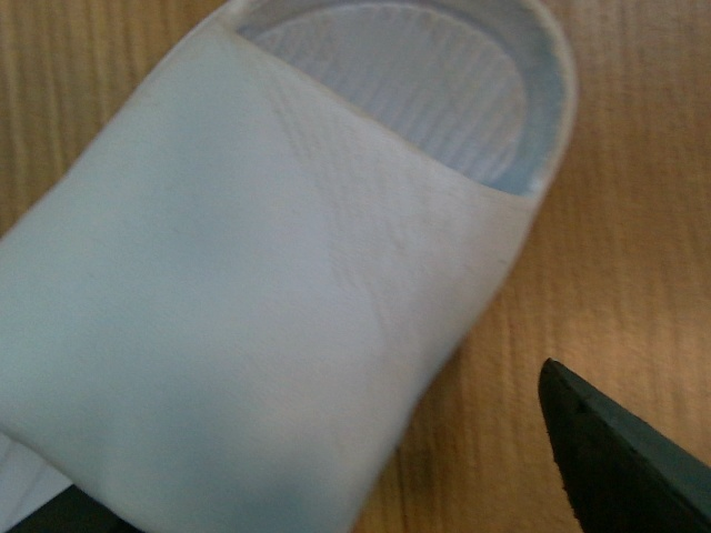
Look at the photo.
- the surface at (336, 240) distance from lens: 8 cm
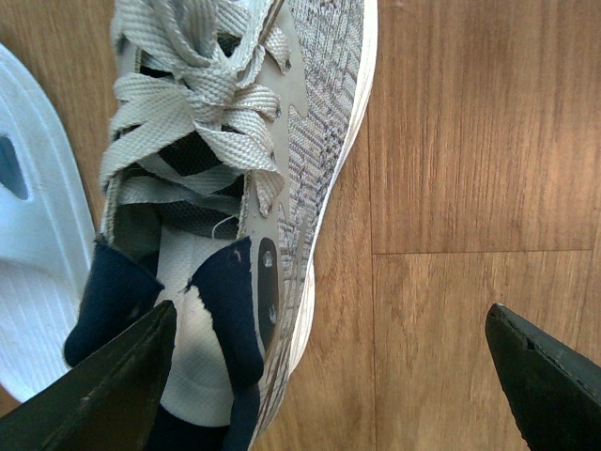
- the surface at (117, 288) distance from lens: 9 cm
